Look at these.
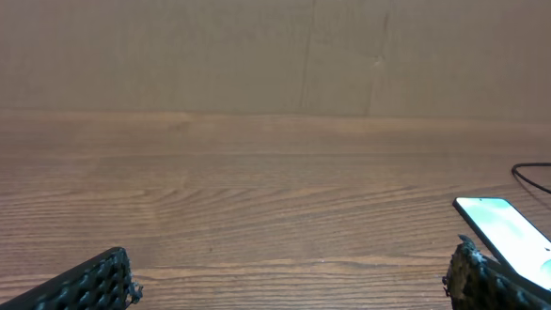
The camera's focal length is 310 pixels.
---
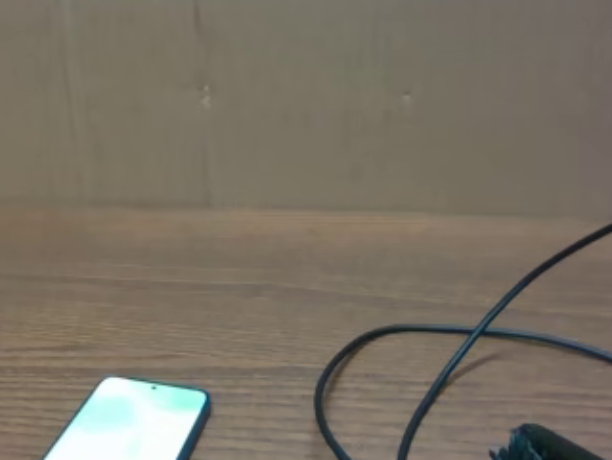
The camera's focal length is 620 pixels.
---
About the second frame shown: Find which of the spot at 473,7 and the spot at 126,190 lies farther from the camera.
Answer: The spot at 126,190.
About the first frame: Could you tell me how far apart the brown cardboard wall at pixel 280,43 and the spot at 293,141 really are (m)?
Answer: 0.187 metres.
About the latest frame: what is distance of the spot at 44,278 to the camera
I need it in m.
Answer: 0.516 metres.
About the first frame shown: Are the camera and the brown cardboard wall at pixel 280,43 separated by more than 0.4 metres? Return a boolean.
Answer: True
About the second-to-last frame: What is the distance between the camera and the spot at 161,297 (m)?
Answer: 0.263 metres.
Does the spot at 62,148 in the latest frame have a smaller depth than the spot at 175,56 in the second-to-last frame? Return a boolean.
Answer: False
